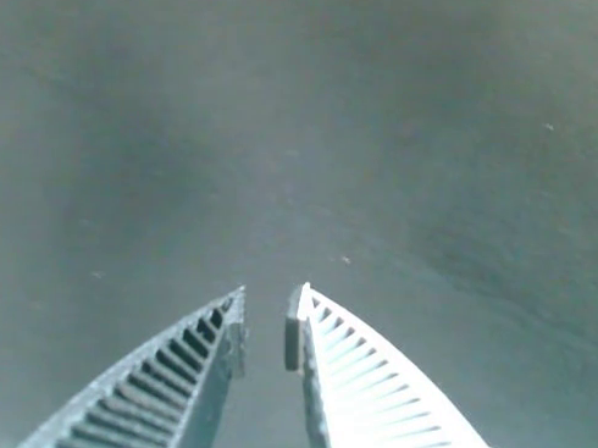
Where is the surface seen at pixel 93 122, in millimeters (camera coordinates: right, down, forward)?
(-106, -52, 282)

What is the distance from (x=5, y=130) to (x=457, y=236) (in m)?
0.233

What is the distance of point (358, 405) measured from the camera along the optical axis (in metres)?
0.093

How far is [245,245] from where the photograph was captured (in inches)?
10.36

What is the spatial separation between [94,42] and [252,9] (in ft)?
0.283

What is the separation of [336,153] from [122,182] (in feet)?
0.351

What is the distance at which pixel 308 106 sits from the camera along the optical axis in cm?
28.0

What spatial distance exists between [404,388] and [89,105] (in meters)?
0.244

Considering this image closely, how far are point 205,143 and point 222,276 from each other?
0.069 m

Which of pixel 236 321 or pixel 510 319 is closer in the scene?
pixel 236 321

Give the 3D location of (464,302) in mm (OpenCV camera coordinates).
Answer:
(74, 35, 253)

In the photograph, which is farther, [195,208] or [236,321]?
[195,208]

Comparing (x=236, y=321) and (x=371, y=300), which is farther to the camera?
(x=371, y=300)

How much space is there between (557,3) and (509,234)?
0.418 feet

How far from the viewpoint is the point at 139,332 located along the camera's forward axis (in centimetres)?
25.4

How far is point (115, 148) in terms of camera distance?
278 mm

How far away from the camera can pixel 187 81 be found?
0.286 m

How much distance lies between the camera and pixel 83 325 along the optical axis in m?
0.256

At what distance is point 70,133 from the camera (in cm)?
28.1

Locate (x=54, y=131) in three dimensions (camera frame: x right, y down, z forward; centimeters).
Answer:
(-12.6, -4.8, 28.2)

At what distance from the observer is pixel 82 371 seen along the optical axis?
251mm
